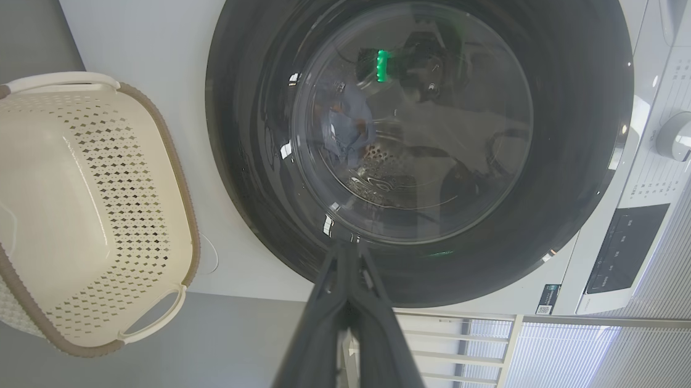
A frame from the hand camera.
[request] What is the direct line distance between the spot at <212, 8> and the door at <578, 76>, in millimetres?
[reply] Just about 385 millimetres.
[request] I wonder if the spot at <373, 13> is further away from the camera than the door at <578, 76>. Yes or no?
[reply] Yes
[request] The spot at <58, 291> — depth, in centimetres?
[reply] About 37.7 centimetres.
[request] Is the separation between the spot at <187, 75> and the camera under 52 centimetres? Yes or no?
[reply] Yes
